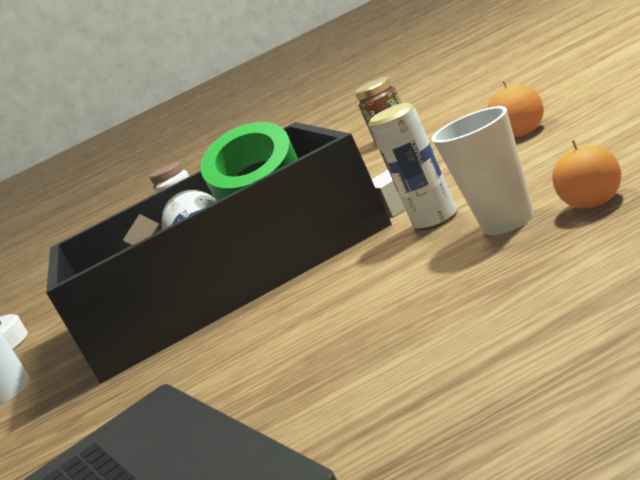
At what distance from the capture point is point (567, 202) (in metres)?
0.813

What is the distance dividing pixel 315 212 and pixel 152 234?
0.622 feet

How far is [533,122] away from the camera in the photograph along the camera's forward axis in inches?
43.19

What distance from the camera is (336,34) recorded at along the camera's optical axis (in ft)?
11.600

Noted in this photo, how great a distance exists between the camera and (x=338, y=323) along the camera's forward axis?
83.2cm

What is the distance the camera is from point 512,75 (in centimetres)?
147.1

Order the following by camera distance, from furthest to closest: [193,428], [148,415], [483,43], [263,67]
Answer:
1. [263,67]
2. [483,43]
3. [148,415]
4. [193,428]

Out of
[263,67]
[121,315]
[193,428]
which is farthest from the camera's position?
[263,67]

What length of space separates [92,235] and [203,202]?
207mm

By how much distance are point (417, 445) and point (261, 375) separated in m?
0.246

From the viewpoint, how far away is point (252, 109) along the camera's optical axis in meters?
2.544

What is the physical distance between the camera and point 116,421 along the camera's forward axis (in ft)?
2.684

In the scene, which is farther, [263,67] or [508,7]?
[263,67]

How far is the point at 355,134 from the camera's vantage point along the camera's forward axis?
1.591 metres

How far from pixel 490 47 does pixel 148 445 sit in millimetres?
1297

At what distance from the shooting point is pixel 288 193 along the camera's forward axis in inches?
38.90

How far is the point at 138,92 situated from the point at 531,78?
3.119 m

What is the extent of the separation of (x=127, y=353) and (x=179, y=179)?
50.3 centimetres

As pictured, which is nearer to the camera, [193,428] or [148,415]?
[193,428]

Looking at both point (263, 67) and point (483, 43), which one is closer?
point (483, 43)

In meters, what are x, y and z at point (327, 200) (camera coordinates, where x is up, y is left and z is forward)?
(0.045, -0.009, 1.002)

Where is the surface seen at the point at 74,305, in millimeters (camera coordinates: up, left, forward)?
(-71, 266, 945)

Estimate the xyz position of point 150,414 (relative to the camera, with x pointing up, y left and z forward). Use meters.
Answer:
(-0.160, 0.155, 0.798)
